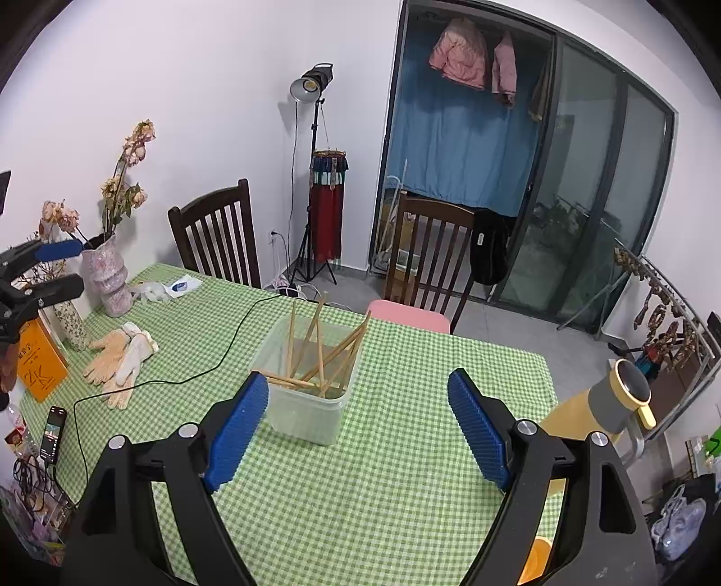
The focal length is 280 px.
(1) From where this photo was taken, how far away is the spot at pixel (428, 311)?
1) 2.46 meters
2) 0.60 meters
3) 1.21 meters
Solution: 3) 1.21 meters
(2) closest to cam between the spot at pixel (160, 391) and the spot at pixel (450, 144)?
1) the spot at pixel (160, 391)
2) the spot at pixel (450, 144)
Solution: 1) the spot at pixel (160, 391)
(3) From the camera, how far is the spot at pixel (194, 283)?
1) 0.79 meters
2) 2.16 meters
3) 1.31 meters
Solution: 1) 0.79 meters
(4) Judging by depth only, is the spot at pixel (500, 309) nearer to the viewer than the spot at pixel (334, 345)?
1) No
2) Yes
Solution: 1) No
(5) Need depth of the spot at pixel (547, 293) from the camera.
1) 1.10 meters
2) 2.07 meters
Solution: 2) 2.07 meters
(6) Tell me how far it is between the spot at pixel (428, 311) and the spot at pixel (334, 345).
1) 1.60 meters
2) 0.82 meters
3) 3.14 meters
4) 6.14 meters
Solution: 2) 0.82 meters
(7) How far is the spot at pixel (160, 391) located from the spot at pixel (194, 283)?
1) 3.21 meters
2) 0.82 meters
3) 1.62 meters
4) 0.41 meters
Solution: 4) 0.41 meters
